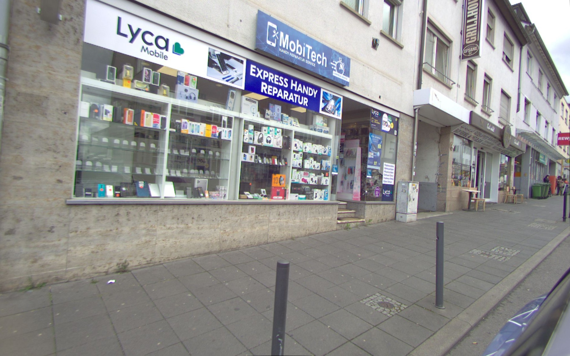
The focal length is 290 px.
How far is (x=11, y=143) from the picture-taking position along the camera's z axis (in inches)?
118

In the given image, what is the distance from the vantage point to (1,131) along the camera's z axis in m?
2.90

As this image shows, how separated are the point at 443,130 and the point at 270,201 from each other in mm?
8429

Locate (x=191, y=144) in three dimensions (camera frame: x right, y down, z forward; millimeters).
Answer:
(-2126, -693, 7005)

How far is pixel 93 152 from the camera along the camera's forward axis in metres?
3.67

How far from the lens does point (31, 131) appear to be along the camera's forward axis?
310 cm

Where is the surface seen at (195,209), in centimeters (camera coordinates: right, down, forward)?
(-125, 50, 432)

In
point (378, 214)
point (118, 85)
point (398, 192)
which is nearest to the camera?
point (118, 85)

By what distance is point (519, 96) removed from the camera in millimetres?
16547

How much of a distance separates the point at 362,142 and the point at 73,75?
804 cm

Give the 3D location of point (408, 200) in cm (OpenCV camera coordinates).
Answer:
(344, 67, 795)

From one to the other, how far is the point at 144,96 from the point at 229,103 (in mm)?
1313

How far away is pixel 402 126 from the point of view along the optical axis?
819 cm

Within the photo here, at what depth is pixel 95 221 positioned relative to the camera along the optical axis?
3.49 m

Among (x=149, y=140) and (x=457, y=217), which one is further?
(x=457, y=217)

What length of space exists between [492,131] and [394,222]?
24.4ft

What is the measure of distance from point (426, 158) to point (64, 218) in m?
11.2

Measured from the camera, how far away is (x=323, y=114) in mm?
6198

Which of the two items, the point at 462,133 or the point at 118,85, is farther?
the point at 462,133

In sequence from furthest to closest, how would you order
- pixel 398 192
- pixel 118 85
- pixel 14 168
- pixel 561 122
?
1. pixel 561 122
2. pixel 398 192
3. pixel 118 85
4. pixel 14 168

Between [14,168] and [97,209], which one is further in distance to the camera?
[97,209]

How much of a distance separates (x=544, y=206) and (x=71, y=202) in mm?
18057

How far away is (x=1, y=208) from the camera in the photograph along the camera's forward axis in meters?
2.98
